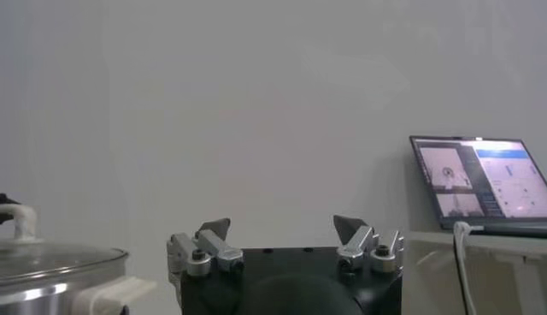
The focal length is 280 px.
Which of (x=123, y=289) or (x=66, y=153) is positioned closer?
(x=123, y=289)

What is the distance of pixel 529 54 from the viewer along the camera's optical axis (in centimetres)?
88.7

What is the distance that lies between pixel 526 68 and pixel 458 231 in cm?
72.3

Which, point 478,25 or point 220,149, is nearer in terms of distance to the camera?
point 220,149

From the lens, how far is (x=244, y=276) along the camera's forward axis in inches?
5.80

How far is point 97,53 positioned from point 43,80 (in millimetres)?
137

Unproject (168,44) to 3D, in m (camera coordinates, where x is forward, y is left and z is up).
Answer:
(0.694, 0.264, 0.293)

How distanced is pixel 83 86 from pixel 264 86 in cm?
42.7

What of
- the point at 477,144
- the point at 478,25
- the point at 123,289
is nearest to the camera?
the point at 123,289

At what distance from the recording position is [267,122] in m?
0.702

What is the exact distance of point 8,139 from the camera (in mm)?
619

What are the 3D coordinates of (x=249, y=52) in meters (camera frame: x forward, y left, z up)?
(0.725, 0.068, 0.283)

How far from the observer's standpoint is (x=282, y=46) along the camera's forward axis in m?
0.745

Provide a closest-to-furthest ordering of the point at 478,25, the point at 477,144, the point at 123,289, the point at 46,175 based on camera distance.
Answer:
the point at 123,289
the point at 46,175
the point at 477,144
the point at 478,25

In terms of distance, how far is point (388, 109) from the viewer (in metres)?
0.772

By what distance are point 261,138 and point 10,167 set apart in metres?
0.554

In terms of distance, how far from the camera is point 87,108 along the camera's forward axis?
644 mm

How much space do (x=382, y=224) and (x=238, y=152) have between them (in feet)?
1.327

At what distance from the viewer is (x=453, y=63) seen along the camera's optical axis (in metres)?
0.836

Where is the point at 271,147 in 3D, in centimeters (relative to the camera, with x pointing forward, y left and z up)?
(69.0, 1.0, 3.6)

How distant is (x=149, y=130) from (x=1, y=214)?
35.5 cm

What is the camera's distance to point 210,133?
66.7cm

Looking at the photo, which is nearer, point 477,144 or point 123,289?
point 123,289
